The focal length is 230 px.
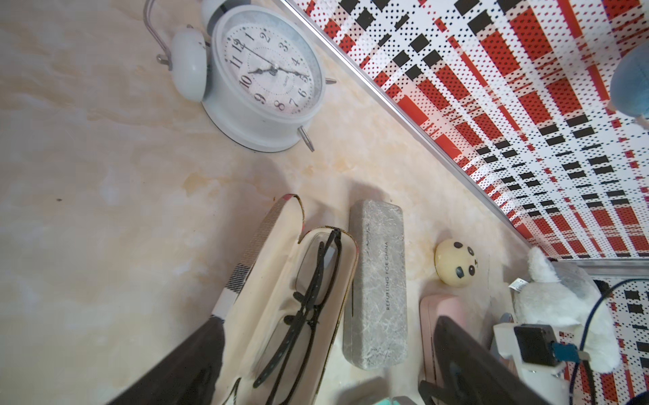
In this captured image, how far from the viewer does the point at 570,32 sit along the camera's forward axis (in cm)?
27.1

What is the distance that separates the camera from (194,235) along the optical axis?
0.611ft

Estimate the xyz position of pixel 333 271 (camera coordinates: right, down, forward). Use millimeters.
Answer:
(6, 63, 216)

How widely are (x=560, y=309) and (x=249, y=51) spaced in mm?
608

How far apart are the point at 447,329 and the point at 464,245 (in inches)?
11.83

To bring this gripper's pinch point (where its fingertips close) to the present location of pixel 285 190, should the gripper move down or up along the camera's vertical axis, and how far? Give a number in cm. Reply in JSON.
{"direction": "up", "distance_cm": 6.0}

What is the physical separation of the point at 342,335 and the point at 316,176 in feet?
0.538

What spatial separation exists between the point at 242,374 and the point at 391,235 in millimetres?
188

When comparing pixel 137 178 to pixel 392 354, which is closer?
pixel 137 178

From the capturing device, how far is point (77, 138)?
0.159 metres

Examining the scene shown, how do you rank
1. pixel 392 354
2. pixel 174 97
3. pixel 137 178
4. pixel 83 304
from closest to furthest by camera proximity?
pixel 83 304
pixel 137 178
pixel 174 97
pixel 392 354

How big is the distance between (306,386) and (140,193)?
18.7cm

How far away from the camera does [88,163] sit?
0.524ft

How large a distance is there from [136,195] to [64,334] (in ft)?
0.288

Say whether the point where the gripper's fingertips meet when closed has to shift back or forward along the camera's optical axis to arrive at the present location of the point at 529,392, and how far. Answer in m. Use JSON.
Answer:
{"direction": "back", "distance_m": 0.035}

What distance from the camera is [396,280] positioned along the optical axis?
0.836 ft

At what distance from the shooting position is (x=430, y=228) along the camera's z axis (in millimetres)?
364

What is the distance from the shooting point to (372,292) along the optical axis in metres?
0.233

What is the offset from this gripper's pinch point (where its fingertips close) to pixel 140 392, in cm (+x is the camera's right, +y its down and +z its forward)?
(-4.9, -0.3, -3.6)

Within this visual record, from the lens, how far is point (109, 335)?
0.489 feet

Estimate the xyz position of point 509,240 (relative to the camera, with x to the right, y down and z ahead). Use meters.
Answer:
(0.414, 0.086, 0.520)

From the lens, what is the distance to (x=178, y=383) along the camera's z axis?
0.068 m

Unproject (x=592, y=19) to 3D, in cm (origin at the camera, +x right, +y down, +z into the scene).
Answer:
(29.8, -19.1, 25.6)

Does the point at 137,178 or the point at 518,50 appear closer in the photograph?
the point at 137,178

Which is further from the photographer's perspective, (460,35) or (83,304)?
(460,35)

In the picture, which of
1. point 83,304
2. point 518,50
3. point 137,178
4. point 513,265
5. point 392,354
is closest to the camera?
point 83,304

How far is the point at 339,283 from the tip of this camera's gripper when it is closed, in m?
0.113
